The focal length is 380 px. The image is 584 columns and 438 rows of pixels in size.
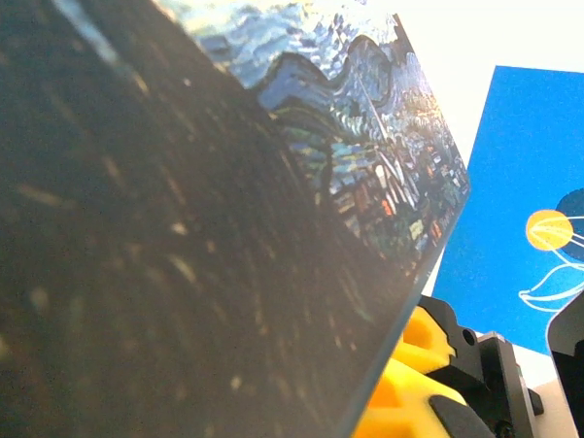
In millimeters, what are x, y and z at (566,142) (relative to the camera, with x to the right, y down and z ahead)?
(402, -113, 558)

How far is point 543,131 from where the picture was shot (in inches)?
22.36

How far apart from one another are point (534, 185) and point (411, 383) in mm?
623

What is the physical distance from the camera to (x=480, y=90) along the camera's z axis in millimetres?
595

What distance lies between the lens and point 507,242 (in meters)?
0.601

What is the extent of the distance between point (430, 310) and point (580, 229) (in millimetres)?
561

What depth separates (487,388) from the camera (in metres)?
0.133

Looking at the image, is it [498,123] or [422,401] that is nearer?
[422,401]

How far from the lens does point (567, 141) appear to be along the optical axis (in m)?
0.557

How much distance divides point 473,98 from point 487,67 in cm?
5.0

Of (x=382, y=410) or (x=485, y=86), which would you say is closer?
(x=382, y=410)

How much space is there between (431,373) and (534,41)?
0.621 m

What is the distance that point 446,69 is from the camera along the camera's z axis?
0.610 meters

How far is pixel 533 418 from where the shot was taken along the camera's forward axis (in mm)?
133

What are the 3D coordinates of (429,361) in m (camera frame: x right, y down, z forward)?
(0.046, 0.047, 0.127)

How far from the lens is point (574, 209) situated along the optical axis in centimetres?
56.1

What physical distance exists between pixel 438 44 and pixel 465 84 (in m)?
0.079

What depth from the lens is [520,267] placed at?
1.956 ft

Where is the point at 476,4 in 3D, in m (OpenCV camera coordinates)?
(0.287, -0.333, 0.586)

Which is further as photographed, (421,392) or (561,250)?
(561,250)

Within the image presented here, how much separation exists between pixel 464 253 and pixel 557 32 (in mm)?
352
